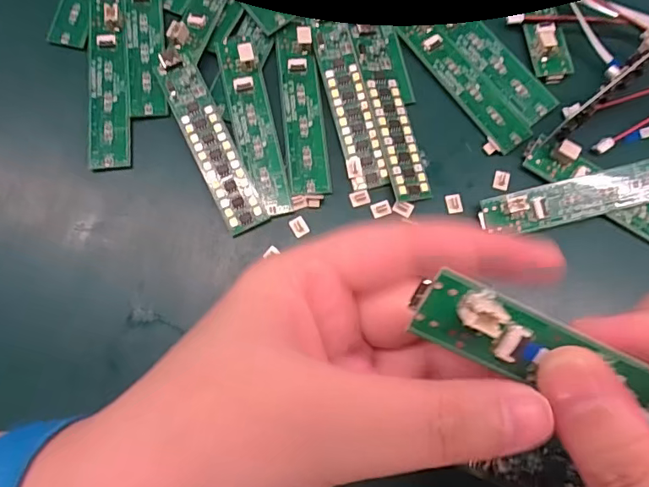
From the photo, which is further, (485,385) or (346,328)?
(346,328)

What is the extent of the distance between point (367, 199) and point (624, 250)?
111 millimetres

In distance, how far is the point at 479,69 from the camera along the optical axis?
0.225 meters

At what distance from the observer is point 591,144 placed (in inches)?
8.61

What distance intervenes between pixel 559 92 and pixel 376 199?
0.097 metres

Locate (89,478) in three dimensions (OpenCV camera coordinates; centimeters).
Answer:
(-5.2, 5.2, 11.0)

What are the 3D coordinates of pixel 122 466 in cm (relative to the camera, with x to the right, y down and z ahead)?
(-4.4, 4.9, 10.9)

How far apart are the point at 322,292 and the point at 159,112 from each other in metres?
0.134

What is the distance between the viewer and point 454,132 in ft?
0.721

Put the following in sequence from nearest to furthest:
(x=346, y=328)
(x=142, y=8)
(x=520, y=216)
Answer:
(x=346, y=328) < (x=520, y=216) < (x=142, y=8)

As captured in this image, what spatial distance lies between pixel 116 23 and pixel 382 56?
121mm

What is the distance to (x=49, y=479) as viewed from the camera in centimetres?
11.3

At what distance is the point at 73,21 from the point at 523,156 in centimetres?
21.2

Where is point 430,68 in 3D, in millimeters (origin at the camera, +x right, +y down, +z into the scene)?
(48, -79, 225)

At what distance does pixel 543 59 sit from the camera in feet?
0.743

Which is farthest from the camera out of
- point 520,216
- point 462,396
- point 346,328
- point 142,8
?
point 142,8

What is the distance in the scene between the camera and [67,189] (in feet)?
0.689

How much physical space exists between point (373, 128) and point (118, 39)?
4.79 inches

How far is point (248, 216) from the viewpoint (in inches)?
8.08

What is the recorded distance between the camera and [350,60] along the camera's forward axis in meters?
0.219

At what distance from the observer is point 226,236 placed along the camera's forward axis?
206 mm

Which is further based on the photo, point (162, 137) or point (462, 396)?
point (162, 137)
